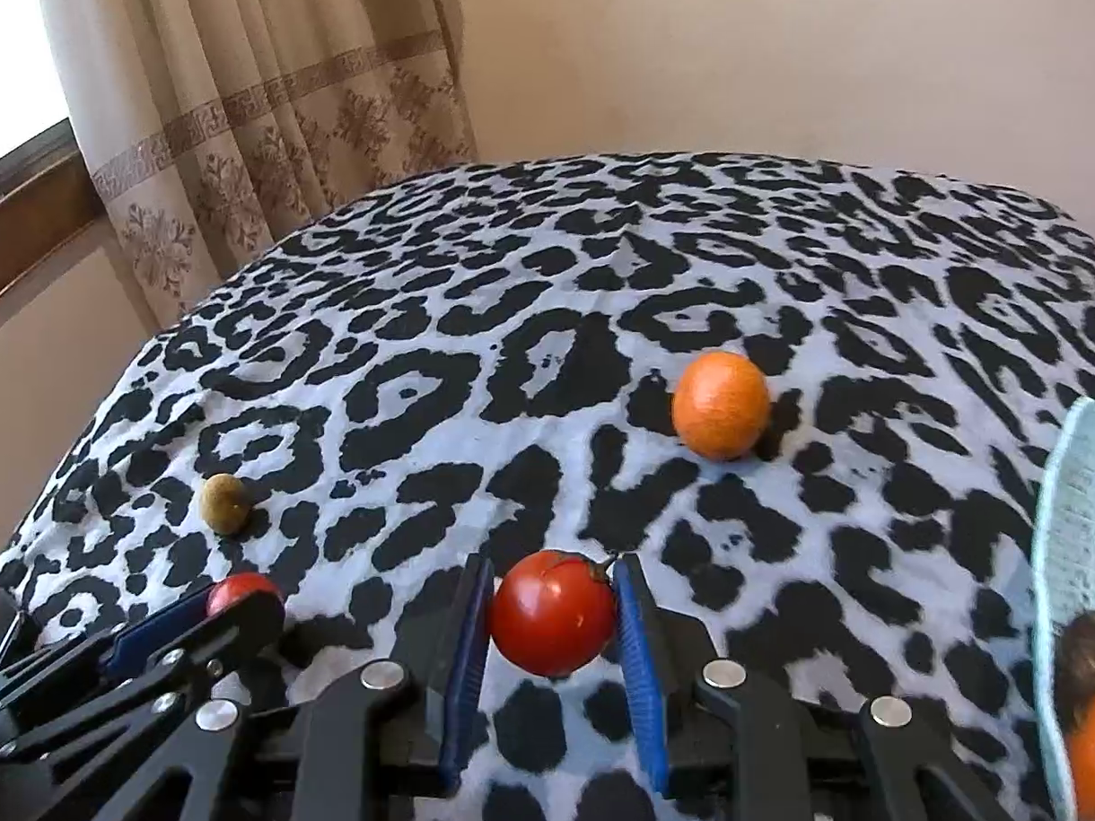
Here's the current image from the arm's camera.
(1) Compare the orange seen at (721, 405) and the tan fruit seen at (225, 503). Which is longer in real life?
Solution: orange
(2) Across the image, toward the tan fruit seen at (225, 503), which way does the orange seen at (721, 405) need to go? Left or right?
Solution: left
